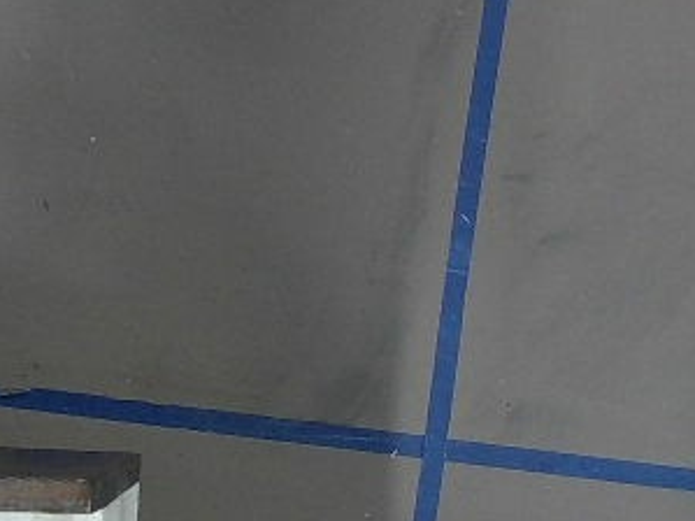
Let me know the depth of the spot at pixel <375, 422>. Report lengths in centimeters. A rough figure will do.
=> Around 46cm
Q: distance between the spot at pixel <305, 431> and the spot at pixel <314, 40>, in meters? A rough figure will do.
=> Around 0.16m
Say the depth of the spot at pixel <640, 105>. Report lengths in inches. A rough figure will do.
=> Around 18in
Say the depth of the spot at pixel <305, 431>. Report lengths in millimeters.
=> Around 455mm
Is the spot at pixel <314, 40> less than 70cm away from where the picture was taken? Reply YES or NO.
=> YES
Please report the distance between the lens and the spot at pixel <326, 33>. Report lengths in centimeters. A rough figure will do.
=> Around 46cm
